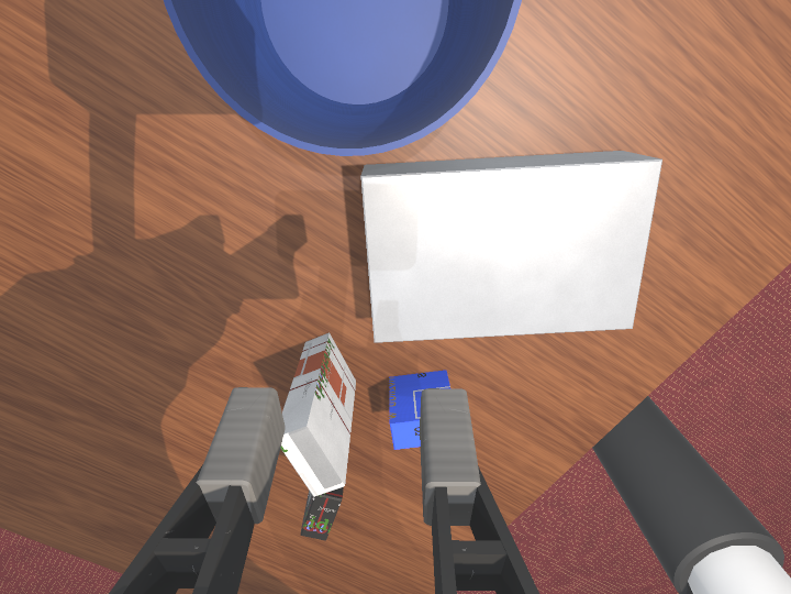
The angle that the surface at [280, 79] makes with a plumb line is 22 degrees.
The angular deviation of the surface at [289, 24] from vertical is 90 degrees.
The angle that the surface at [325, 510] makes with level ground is 0 degrees.
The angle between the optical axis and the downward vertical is 24 degrees.
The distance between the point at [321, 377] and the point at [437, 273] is 0.088 m.
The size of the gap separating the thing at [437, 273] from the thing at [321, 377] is 0.035 m.
